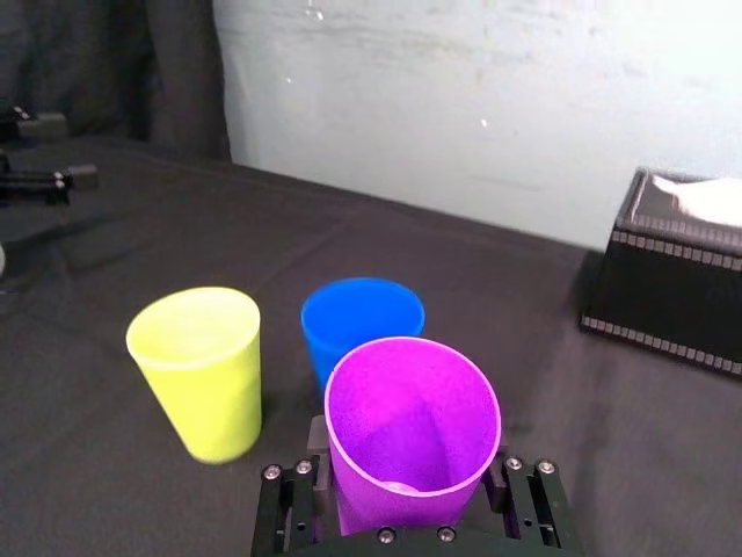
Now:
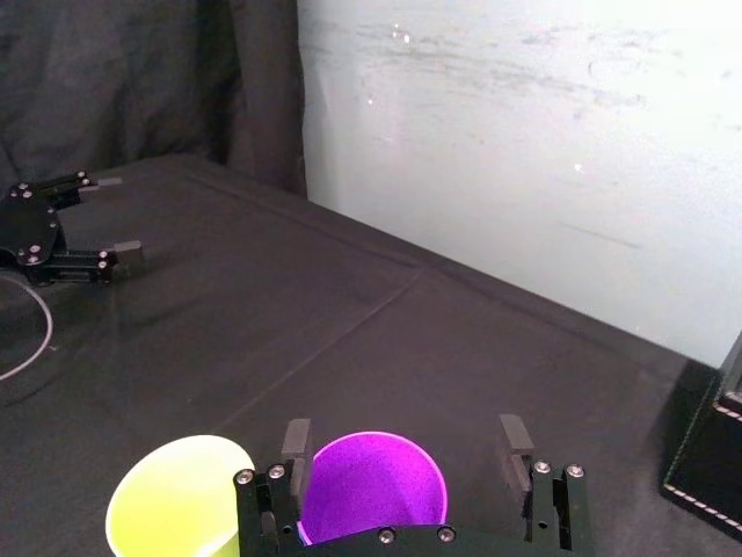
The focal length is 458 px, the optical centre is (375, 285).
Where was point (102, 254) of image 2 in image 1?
[57, 175]
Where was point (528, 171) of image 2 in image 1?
[441, 131]
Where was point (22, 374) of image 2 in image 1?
out of view
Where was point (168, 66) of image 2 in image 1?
[78, 41]
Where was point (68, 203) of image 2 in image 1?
[7, 138]
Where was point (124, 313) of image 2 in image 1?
[71, 260]
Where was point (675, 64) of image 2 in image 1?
[552, 25]
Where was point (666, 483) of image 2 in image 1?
[584, 318]
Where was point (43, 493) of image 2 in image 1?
[22, 399]
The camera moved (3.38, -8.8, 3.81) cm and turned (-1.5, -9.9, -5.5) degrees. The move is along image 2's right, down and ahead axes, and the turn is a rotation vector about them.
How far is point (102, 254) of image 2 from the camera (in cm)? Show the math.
In image 1: (57, 175)
Lens distortion: small
Without the rotation = (57, 175) rotated by (1.5, 9.9, 5.5) degrees = (172, 149)
Parallax in y = 149 - 254 = -105 px
Pixels from centre = 149 - 285 = -136 px
Depth = (focal length · move down - pixels from centre · move ahead) / parallax = (458 · (-8.8) - (-136) · 3.81) / (-105) = (-4030.4 - (-518.16)) / (-105) = -3512.24 / (-105) = 33.4 cm
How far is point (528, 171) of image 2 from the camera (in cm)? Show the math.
In image 1: (441, 131)
Lens distortion: small
Without the rotation = (441, 131) rotated by (1.5, 9.9, 5.5) degrees = (542, 122)
Parallax in y = 122 - 171 = -49 px
Pixels from centre = 122 - 285 = -163 px
Depth = (focal length · move down - pixels from centre · move ahead) / parallax = (458 · (-8.8) - (-163) · 3.81) / (-49) = (-4030.4 - (-621.03)) / (-49) = -3409.37 / (-49) = 69.6 cm
